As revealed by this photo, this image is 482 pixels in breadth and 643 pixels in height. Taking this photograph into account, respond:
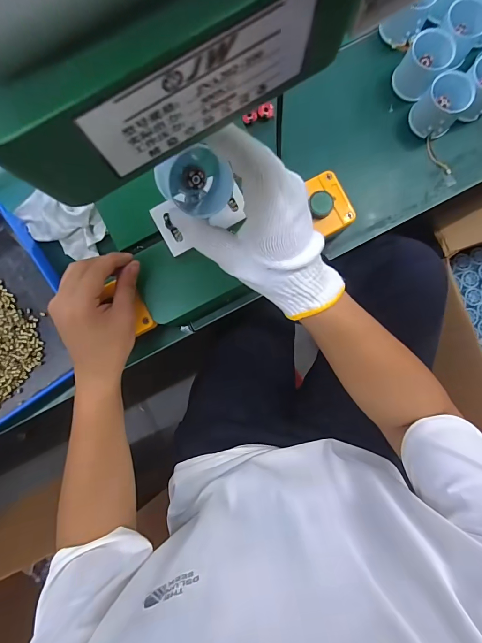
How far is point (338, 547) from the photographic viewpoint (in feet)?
0.91

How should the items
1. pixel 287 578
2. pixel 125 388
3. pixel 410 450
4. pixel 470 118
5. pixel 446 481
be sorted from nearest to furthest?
pixel 287 578 → pixel 446 481 → pixel 410 450 → pixel 470 118 → pixel 125 388

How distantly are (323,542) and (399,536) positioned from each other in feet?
0.21

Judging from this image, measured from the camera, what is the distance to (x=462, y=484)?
0.28 meters

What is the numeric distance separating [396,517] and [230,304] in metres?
0.29

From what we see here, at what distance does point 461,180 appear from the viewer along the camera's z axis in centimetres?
44.0

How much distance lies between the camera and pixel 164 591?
0.27 metres

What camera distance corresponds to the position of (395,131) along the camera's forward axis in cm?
44.1

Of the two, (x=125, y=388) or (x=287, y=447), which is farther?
(x=125, y=388)

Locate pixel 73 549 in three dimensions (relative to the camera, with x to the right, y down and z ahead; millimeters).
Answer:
(-183, 250, 360)

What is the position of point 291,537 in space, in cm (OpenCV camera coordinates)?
(4.6, 19.8, 30.1)

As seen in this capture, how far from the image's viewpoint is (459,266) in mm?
1094

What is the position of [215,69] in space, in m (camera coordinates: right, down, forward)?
(-0.007, -0.075, 0.097)

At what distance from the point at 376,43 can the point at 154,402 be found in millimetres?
1127

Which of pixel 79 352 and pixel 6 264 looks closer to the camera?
pixel 79 352

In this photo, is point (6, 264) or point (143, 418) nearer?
point (6, 264)

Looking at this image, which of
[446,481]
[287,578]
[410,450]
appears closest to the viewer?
[287,578]

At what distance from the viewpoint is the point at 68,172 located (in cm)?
10.9

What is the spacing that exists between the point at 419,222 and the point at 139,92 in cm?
76.9

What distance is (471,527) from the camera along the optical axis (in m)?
0.25

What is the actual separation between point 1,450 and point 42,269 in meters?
1.21

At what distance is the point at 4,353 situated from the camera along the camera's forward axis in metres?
0.42

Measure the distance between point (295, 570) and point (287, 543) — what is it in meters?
0.03
